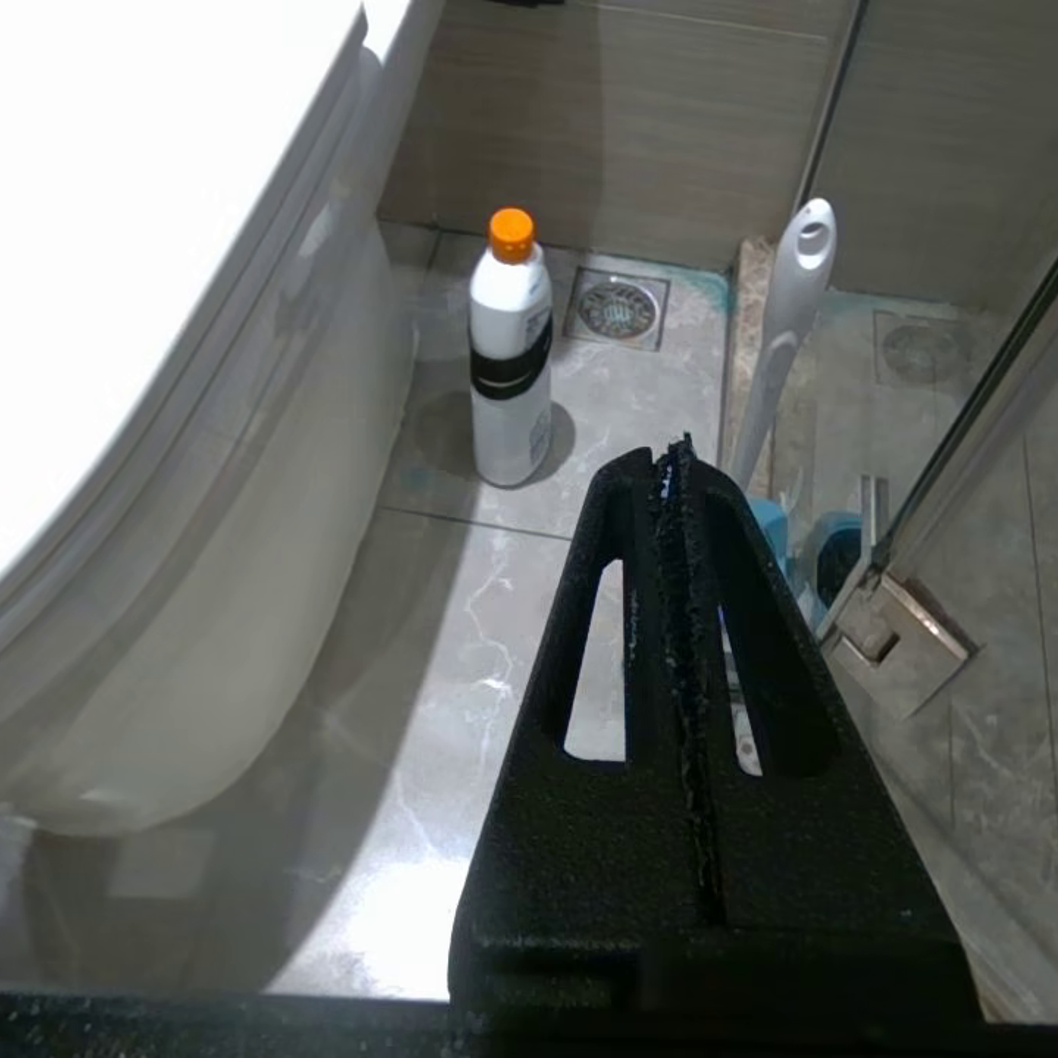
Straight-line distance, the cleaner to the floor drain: 29.2 cm.
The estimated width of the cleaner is 6.2 cm.
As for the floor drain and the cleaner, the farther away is the floor drain.
